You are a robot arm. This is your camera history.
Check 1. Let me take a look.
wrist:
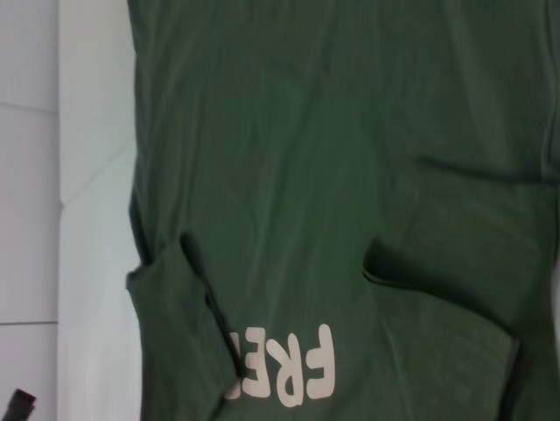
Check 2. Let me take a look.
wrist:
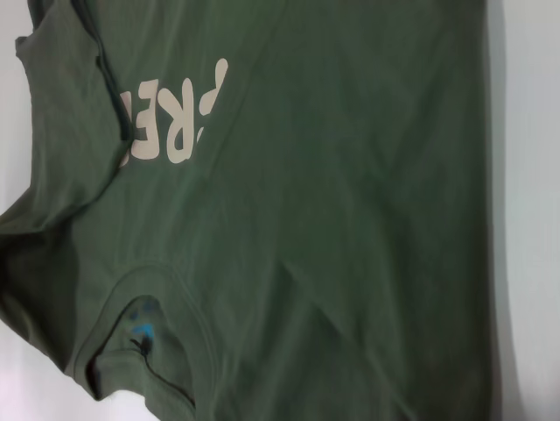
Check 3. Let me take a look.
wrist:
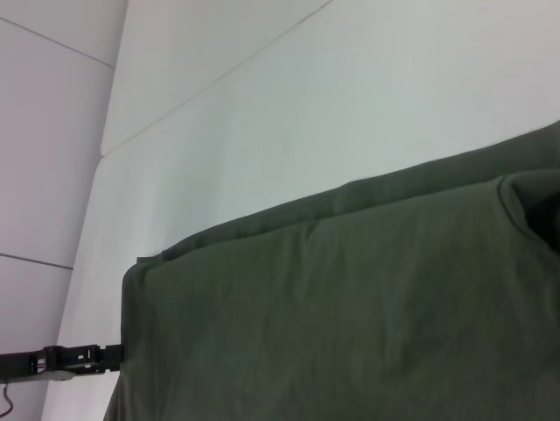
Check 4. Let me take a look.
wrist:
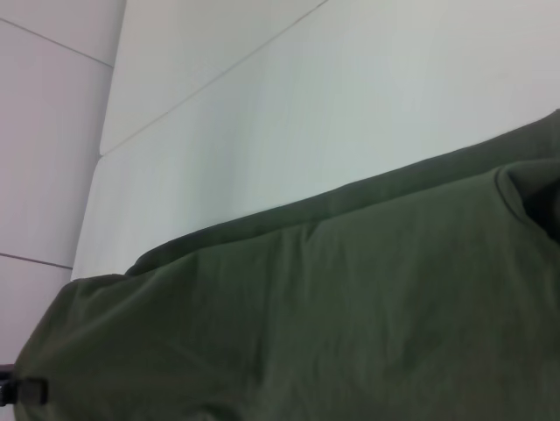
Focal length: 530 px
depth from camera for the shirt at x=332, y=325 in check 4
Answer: Depth: 13.8 inches.
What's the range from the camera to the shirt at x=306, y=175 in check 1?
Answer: The depth is 15.3 inches.
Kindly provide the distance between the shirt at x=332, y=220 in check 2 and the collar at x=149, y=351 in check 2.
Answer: About 7.2 inches apart.
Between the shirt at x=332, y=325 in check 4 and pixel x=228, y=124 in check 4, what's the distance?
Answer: It's about 12.1 inches.
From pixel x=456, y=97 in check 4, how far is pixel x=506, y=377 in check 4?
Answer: roughly 7.0 inches
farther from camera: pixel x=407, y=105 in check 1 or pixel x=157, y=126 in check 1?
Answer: Pixel x=157, y=126 in check 1 lies farther out.
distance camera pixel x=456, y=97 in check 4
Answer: It's 13.6 inches away.
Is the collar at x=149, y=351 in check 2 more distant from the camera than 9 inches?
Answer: yes
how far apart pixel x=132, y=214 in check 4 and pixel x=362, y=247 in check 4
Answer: About 18.8 inches.
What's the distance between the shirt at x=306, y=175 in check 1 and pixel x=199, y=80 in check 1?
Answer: roughly 8.4 inches
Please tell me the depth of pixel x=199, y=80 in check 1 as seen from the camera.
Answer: Somewhere near 21.3 inches.
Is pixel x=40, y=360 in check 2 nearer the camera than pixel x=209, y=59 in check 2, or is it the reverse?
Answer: Pixel x=209, y=59 in check 2.
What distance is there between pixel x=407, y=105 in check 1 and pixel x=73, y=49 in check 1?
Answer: Close to 32.0 inches.
